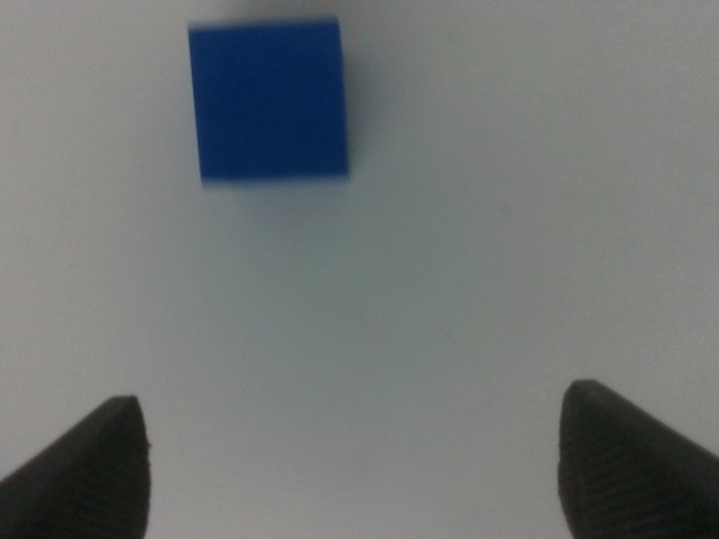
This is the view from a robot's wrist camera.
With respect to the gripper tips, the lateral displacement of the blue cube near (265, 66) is 2.6 cm left.
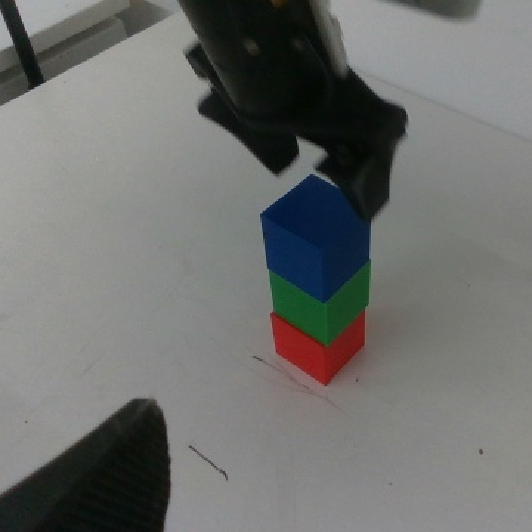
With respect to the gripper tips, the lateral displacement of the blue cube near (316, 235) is 1.9 cm left.
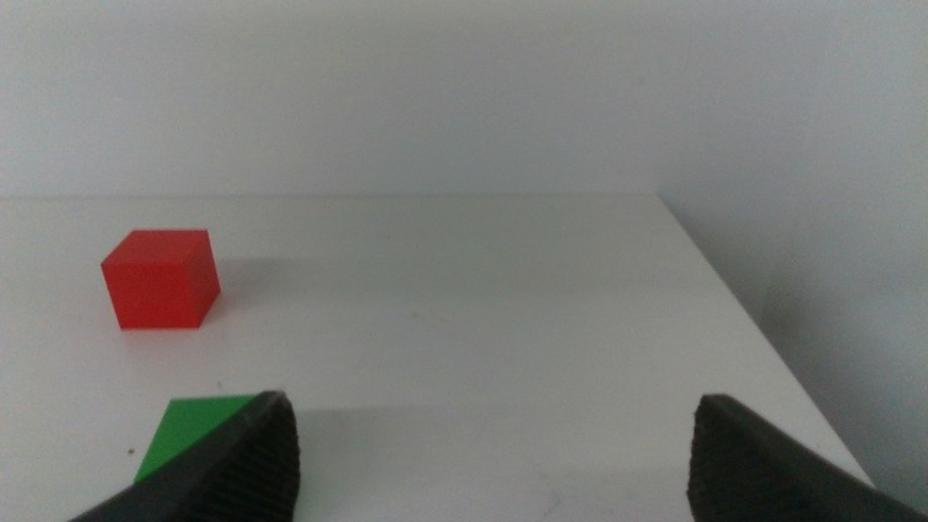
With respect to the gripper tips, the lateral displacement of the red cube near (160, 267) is 20.5 cm left.
